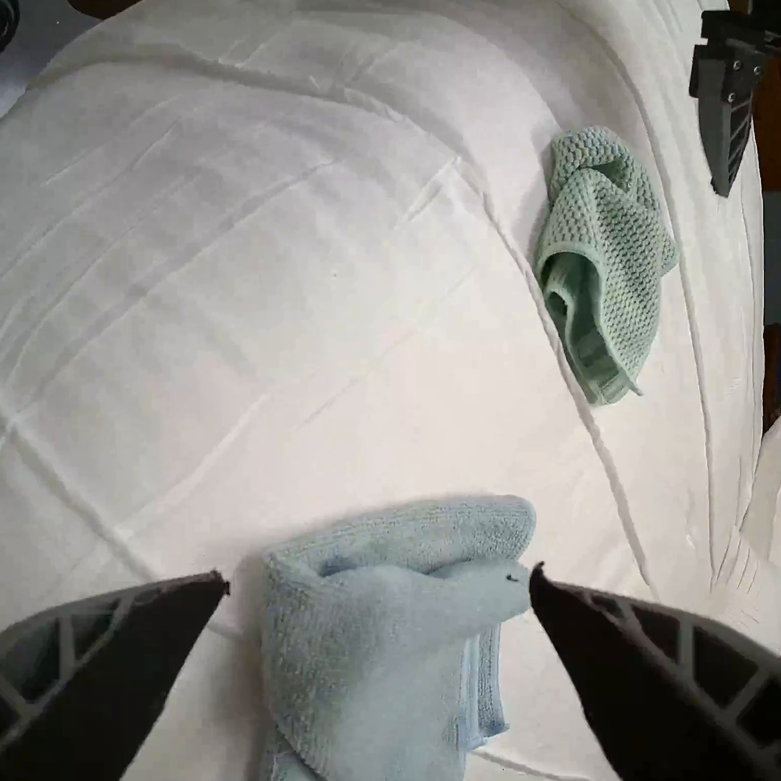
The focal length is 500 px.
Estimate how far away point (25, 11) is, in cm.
53.3
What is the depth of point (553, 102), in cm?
27.6
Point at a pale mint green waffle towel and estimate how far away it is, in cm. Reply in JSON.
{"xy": [587, 249], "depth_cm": 23.3}
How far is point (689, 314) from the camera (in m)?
0.48
